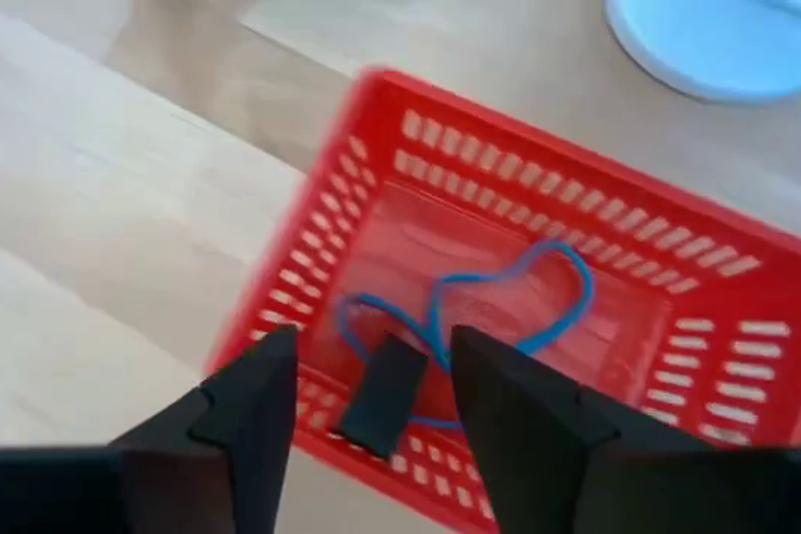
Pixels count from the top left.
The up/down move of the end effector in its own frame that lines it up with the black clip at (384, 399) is 3.9cm down.
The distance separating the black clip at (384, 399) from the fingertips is 5.2cm.
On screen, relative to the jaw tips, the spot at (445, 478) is lower.
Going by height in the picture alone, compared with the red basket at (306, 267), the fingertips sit lower.
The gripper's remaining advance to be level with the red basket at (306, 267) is 5.7cm.
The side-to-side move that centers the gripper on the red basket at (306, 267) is 2.0cm left.
